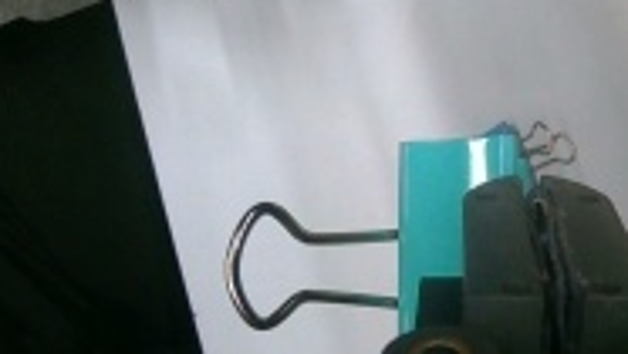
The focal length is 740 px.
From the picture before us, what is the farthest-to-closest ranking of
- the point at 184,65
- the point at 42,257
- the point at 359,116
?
the point at 42,257
the point at 184,65
the point at 359,116

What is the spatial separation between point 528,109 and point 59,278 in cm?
32.9

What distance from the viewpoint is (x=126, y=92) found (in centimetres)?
54.0

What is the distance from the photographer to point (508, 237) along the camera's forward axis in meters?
0.091

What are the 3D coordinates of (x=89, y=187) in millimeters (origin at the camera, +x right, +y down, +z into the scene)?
(-145, 8, 533)

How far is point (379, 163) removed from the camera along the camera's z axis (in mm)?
418

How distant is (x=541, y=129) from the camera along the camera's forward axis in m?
0.399

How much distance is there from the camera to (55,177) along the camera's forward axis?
0.537 m

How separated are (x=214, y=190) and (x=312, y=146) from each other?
0.201 feet

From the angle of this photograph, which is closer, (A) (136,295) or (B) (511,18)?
(B) (511,18)

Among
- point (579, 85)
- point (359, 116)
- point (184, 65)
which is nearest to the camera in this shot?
point (579, 85)

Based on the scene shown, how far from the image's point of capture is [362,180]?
41.9cm

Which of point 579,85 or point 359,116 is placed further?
point 359,116

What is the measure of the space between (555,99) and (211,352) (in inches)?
9.38

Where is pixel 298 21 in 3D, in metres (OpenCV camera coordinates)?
(-0.007, -0.091, 0.450)

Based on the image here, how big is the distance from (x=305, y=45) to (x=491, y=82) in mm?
111

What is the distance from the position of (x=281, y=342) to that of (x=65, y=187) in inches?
8.20

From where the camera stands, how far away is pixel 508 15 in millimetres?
419

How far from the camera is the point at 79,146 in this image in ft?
1.766

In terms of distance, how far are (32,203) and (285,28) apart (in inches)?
8.51

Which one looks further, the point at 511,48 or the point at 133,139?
the point at 133,139

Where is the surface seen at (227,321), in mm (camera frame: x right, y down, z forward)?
(-46, 81, 422)

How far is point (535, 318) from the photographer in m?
0.077
